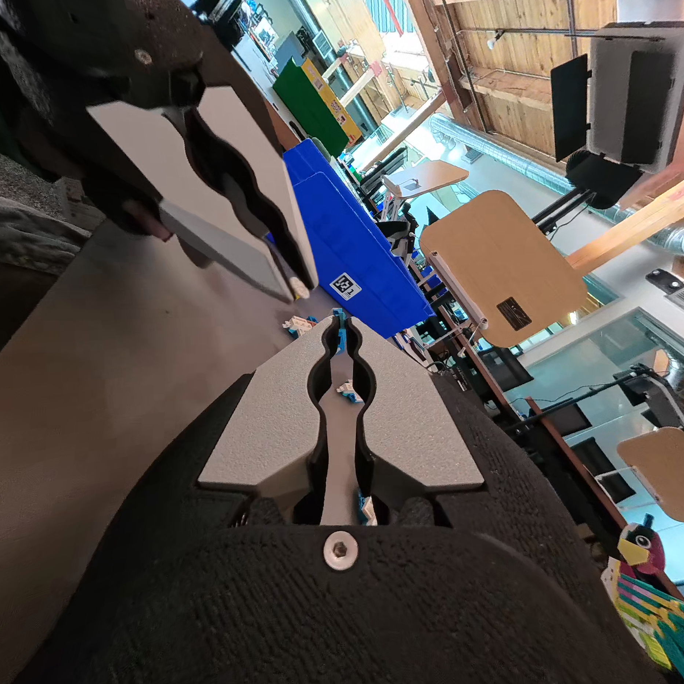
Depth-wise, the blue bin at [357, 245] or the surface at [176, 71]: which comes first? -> surface at [176, 71]
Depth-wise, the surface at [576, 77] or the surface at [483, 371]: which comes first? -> surface at [576, 77]
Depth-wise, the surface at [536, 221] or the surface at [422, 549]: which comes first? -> surface at [422, 549]
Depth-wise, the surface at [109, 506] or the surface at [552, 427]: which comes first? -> surface at [109, 506]
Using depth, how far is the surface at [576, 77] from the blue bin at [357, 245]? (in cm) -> 77
